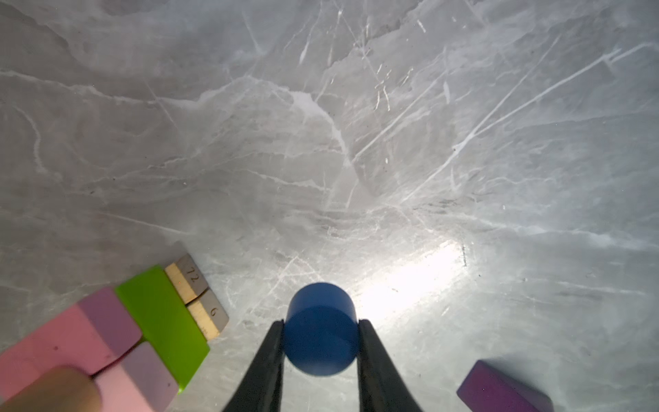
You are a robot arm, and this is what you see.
Prompt: From the camera's viewpoint, is pixel (118, 389) closer in than pixel (98, 135)?
Response: Yes.

Prompt: what depth is pixel (570, 220) at
Use cm. Round it. Use a full sentence.
Response: The z-distance from the camera to pixel (570, 220) is 14 centimeters.

Prompt: camera to pixel (327, 251) distance pls
Use cm. Round it. Use a full sentence.
Response: Pixel (327, 251) has a depth from the camera of 15 centimeters.

